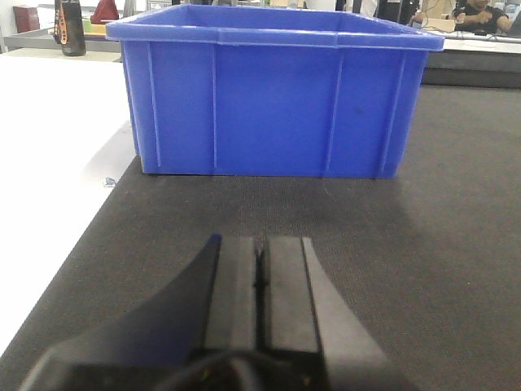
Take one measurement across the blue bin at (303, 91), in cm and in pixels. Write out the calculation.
Physical size ≈ 31.7 cm
Endpoints: (127, 88), (415, 93)
Size in the image = √((415 − 127)² + (93 − 88)²) = 288 px
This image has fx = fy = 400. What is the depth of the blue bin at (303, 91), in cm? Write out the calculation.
Depth = focal length × physical size / size in the image = 400 × 31.7 / 288 = 44.0 cm
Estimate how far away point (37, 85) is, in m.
0.955
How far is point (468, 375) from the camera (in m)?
0.250
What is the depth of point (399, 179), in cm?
50.4
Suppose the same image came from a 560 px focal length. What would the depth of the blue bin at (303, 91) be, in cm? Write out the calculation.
Depth = focal length × physical size / size in the image = 560 × 31.7 / 288 = 61.6 cm
